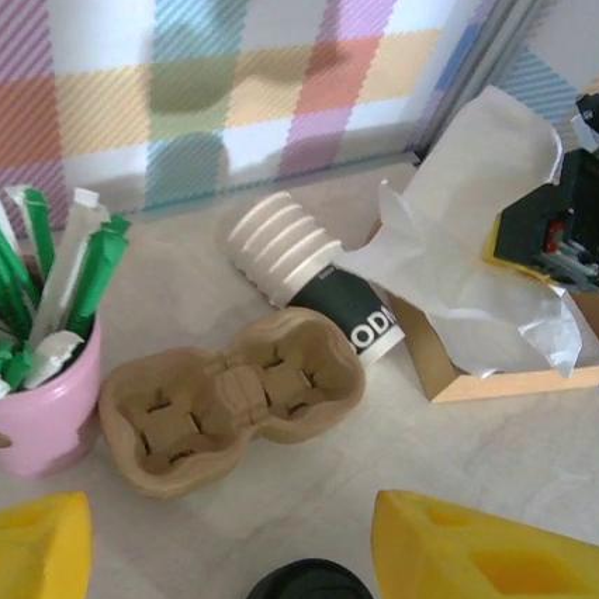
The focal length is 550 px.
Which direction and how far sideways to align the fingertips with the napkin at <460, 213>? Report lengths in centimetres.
17.2 cm to the right
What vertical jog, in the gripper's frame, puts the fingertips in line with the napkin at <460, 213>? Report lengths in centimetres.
3.9 cm down
